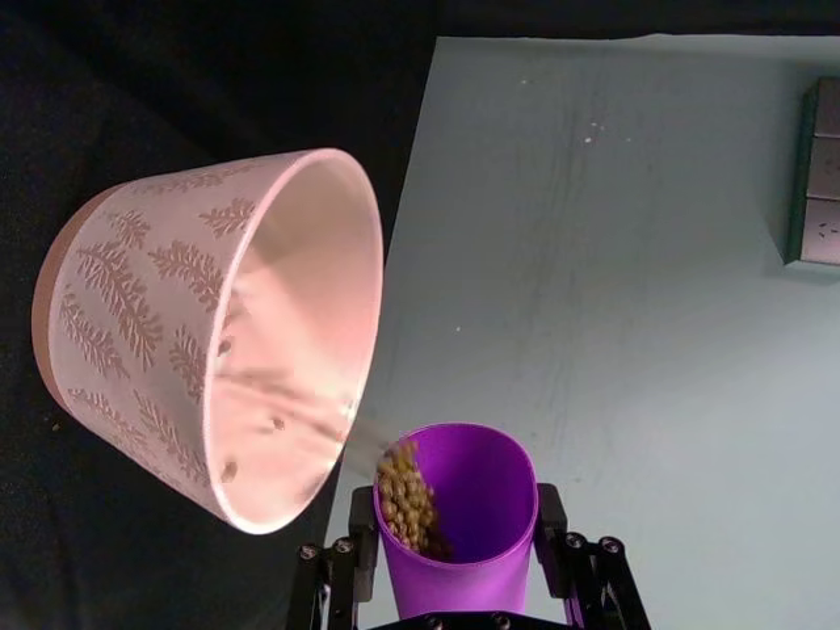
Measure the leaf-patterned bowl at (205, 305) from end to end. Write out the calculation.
Physical size ≈ 10.8 cm
Endpoints: (131, 458), (316, 149)
Apparent size = sqrt((316 - 131)^2 + (458 - 149)^2) = 360 px
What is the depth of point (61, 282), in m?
0.152
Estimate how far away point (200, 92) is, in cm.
21.7
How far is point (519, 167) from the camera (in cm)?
78.8
